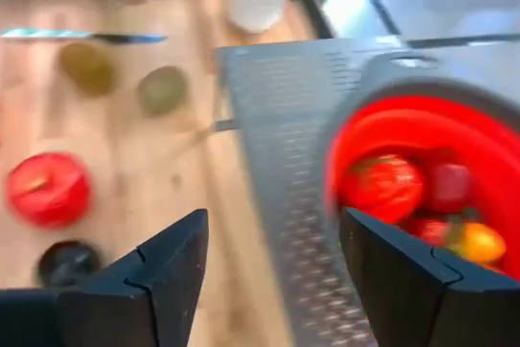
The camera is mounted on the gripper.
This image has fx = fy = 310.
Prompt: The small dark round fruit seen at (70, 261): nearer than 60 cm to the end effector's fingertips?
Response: yes

